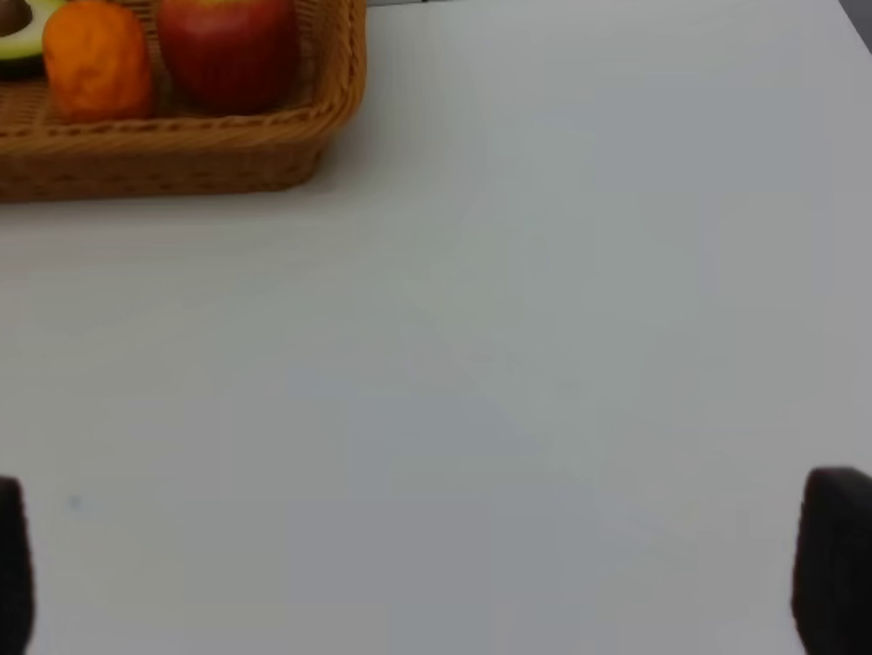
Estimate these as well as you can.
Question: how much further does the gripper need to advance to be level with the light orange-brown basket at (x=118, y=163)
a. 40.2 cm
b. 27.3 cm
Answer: a

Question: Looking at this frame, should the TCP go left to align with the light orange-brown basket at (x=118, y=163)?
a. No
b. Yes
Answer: b

